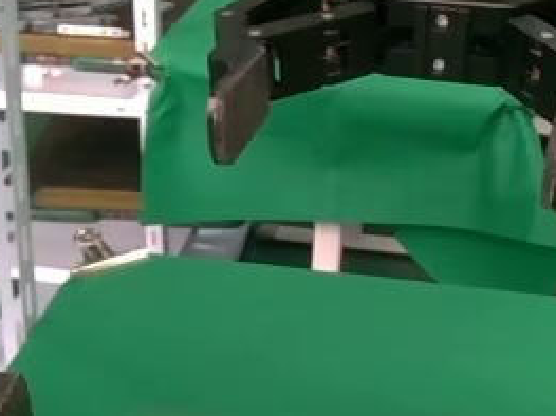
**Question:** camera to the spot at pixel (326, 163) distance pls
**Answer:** 1.378 meters or so.

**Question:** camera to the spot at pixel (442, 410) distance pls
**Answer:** 0.646 meters or so.

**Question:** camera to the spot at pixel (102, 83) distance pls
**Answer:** 1.507 meters or so.

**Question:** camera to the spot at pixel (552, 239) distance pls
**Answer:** 1.333 meters or so.

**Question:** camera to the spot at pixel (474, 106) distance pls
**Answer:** 1.314 meters or so.

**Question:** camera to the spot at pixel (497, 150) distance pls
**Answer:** 1.326 meters or so.

